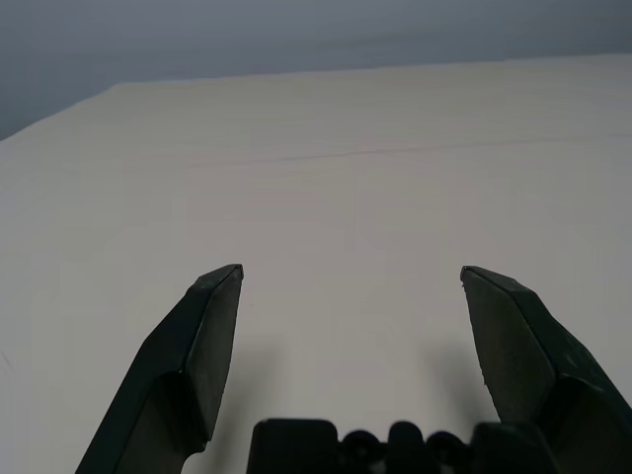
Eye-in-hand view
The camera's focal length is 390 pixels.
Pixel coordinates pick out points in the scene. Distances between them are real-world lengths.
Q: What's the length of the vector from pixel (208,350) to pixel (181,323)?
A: Measured in 3D, the distance from pixel (208,350) to pixel (181,323) is 0.4 inches.
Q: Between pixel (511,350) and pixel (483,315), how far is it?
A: The actual distance between pixel (483,315) and pixel (511,350) is close to 0.6 inches.
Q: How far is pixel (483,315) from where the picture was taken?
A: The camera sees pixel (483,315) at a depth of 4.2 inches.
